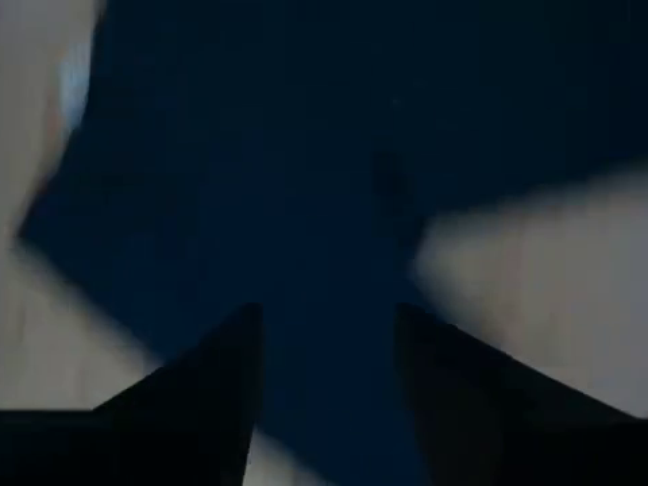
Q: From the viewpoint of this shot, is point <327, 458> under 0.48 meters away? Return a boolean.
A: True
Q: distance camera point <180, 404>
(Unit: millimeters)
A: 57 millimeters, roughly.
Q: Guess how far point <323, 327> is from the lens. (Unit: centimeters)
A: Roughly 21.4 centimeters from the viewpoint.
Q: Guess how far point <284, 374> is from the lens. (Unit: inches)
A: Roughly 8.6 inches.
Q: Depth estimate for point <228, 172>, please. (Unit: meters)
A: That's 0.228 meters.
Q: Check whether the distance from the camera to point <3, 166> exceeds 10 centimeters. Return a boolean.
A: True
